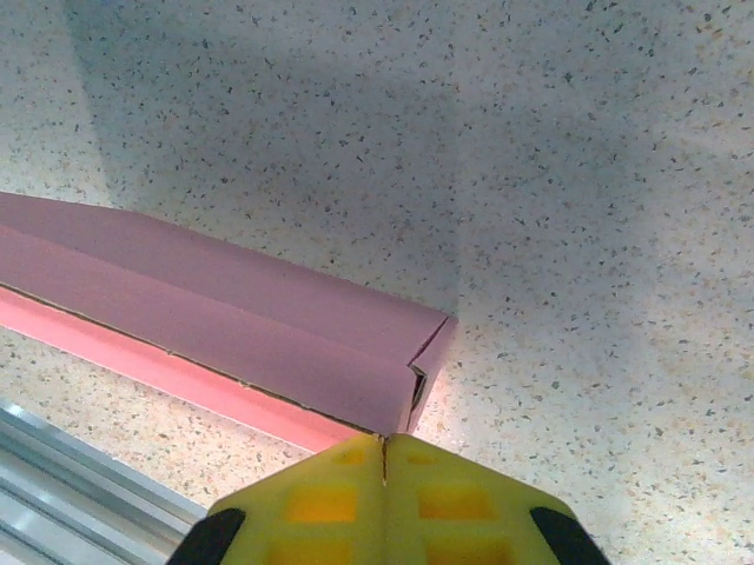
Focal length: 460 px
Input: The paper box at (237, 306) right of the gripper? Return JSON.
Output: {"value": false}
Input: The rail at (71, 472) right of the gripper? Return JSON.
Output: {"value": false}
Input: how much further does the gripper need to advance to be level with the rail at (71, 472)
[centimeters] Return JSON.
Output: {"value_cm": 14.6}
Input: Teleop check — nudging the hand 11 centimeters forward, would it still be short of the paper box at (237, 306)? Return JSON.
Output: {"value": false}
